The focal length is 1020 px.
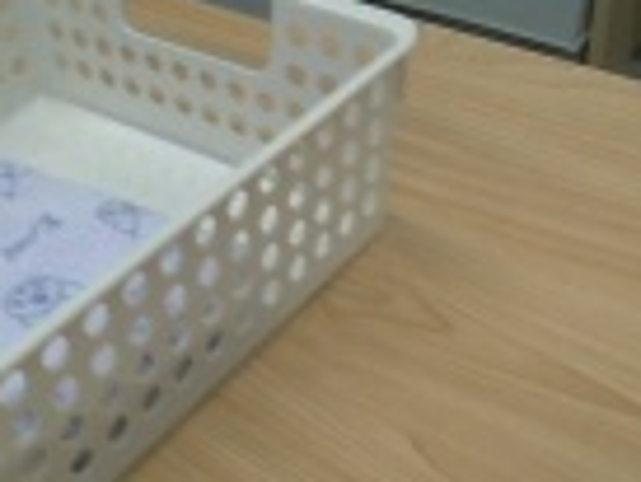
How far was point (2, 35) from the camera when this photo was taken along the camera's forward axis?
45.2cm

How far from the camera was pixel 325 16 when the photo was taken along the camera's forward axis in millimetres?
367

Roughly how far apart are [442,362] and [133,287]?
11.8cm

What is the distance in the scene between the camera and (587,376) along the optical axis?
13.17 inches

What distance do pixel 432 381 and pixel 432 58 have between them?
0.212m

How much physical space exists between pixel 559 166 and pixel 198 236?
194mm

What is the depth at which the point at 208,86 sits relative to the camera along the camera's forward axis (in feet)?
1.368

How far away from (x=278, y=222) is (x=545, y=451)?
0.352 ft

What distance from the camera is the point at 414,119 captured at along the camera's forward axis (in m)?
0.458

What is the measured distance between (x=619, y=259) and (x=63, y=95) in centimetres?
25.9

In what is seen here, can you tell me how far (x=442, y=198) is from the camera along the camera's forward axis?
41.2 cm

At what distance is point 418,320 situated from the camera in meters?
0.358

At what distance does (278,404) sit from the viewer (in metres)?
0.328

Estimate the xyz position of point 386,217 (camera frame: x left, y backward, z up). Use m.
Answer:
(-0.025, -0.404, 0.008)

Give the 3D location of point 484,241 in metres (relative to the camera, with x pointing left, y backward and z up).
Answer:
(-0.061, -0.391, -0.001)

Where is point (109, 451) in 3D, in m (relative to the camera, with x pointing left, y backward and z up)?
(0.062, -0.290, -0.062)

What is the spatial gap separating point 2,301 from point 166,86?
13.8 centimetres

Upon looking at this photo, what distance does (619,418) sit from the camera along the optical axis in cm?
32.0
